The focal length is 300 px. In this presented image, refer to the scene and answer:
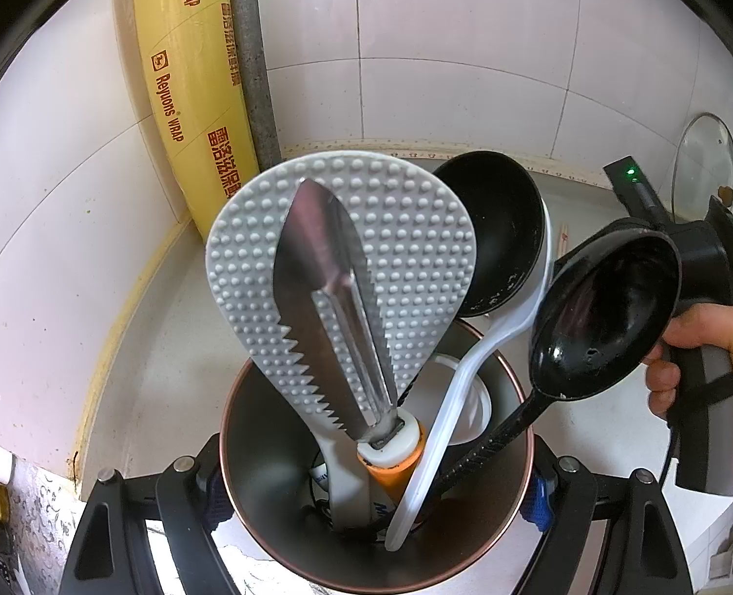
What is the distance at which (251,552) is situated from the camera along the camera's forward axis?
0.469ft

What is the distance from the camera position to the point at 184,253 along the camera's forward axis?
0.353 meters

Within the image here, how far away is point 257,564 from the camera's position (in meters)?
0.137

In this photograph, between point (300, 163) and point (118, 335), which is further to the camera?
point (118, 335)

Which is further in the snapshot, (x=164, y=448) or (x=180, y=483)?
(x=164, y=448)

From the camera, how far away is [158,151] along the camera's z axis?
1.075 ft

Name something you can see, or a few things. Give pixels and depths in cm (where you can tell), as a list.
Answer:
- glass lid (706,163)
- metal utensil holder (258,474): 9.3 cm
- serrated steel scaler (317,299)
- dotted grey rice paddle (414,241): 5.5 cm
- white-handled ladle (448,416)
- black spoon (609,319)

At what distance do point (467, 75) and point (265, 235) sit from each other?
1.482ft

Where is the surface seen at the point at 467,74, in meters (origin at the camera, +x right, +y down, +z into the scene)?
(0.141, -0.328, 0.330)

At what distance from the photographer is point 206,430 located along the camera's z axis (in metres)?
0.205

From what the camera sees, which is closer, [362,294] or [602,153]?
[362,294]

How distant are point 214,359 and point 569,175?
0.597 m

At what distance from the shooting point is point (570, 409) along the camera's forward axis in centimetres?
20.7

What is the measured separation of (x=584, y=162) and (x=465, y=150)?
0.225 m

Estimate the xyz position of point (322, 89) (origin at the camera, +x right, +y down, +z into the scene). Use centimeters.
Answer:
(-6.7, -31.3, 36.8)

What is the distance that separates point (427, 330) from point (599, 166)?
572mm

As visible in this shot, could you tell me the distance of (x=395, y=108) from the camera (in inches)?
15.28

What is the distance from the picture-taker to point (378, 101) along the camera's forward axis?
0.381 metres
